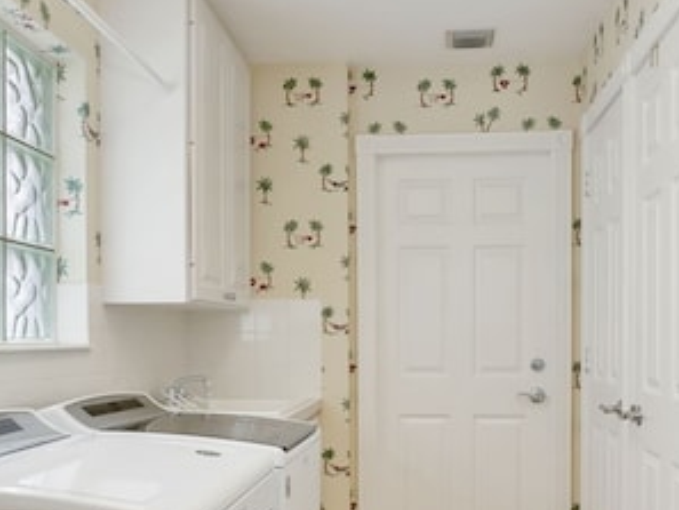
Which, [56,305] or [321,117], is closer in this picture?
[56,305]

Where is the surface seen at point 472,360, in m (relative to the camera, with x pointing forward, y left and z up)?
(3.27, -0.61, -0.49)

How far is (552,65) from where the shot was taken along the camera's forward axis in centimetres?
335

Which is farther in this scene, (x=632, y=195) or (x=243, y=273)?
(x=243, y=273)

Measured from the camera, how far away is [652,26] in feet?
7.17

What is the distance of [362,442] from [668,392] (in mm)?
1581

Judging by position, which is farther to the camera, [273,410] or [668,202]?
[273,410]

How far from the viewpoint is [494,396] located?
324 cm

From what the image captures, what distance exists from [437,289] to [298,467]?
1542 millimetres

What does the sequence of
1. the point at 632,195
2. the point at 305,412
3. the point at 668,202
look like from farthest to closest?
the point at 305,412, the point at 632,195, the point at 668,202

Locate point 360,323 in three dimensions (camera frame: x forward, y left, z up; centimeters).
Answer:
(328, -10, -32)

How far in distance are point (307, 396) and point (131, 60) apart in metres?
1.53

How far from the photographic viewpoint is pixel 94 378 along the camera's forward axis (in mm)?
2390

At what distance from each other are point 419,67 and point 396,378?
4.59ft

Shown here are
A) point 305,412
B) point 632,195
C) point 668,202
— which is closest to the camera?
point 668,202

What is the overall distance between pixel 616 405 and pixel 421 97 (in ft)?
5.41

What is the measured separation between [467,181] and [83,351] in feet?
6.11

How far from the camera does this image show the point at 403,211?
3.38 meters

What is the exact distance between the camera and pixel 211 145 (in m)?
2.74

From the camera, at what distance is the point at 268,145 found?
3.37 metres

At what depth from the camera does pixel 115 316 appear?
258cm

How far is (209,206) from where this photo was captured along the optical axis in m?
2.68

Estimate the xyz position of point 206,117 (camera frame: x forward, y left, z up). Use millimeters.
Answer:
(2699, 471, 474)
